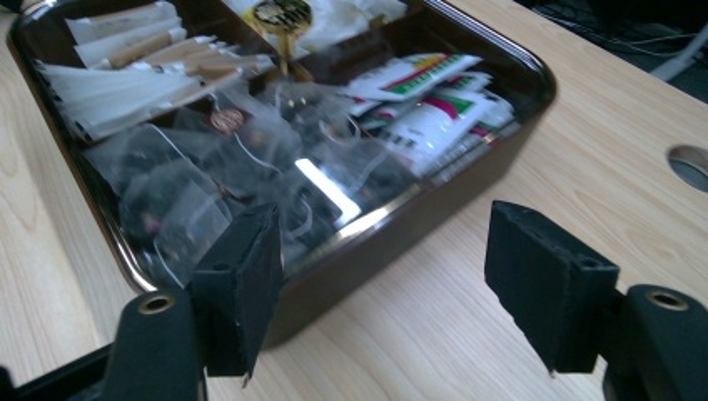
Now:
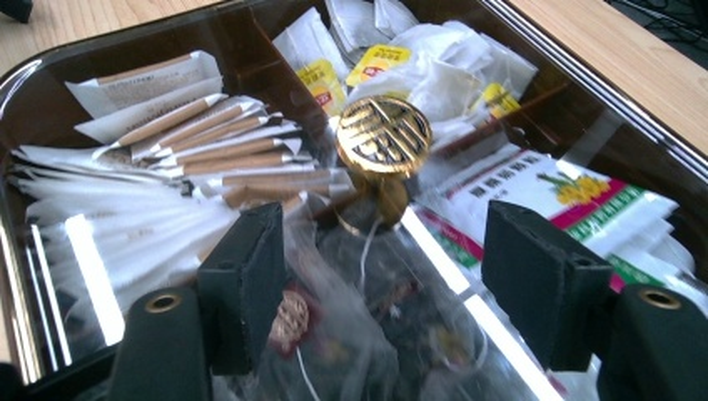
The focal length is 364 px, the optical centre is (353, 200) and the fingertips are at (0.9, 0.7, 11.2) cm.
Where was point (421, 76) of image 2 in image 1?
[321, 8]
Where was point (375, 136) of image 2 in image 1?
[277, 14]
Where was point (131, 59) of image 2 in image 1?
[112, 7]
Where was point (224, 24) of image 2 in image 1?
out of view
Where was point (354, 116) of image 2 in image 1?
[263, 6]
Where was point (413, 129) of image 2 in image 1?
[300, 10]
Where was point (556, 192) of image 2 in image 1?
[413, 65]
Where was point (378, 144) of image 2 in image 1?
[278, 17]
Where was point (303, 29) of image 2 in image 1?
out of view
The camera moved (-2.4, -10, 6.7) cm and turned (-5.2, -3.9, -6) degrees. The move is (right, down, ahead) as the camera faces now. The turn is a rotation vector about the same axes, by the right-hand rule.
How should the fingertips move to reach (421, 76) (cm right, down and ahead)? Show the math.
Same point in image 1: (321, 8)
Lens distortion: small
Without the rotation = (321, 8) rotated by (5.2, 3.9, 6) degrees = (368, -37)
Parallax in y = -37 - 76 = -113 px
Pixels from centre = -37 - 200 = -237 px
Depth = (focal length * move down - pixels from centre * move ahead) / parallax = (364 * (-10) - (-237) * 6.7) / (-113) = (-3640 - (-1587.9)) / (-113) = -2052.1 / (-113) = 18.2 cm
Right of the camera = (x - centre x) * depth / focal length = (421 - 353) * 18.2 / 364 = 3.4 cm
Down from the camera = (y - centre y) * depth / focal length = (76 - 200) * 18.2 / 364 = -6.2 cm
Offset = (right, down, depth) - fingertips = (3.4, -6.2, 18.2) - (0.9, 0.7, 11.2) = (2.5, -6.9, 7.0) cm
Between the fingers? no
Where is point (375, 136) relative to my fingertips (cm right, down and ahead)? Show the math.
Same point in image 1: (277, 14)
Lens distortion: small
Without the rotation = (277, 14) rotated by (5.2, 3.9, 6) degrees = (322, -34)
Parallax in y = -34 - 136 = -170 px
Pixels from centre = -34 - 200 = -234 px
Depth = (focal length * move down - pixels from centre * move ahead) / parallax = (364 * (-10) - (-234) * 6.7) / (-170) = (-3640 - (-1567.8)) / (-170) = -2072.2 / (-170) = 12.2 cm
Right of the camera = (x - centre x) * depth / focal length = (375 - 353) * 12.2 / 364 = 0.7 cm
Down from the camera = (y - centre y) * depth / focal length = (136 - 200) * 12.2 / 364 = -2.1 cm
Offset = (right, down, depth) - fingertips = (0.7, -2.1, 12.2) - (0.9, 0.7, 11.2) = (-0.2, -2.8, 1.0) cm
Between the fingers? no
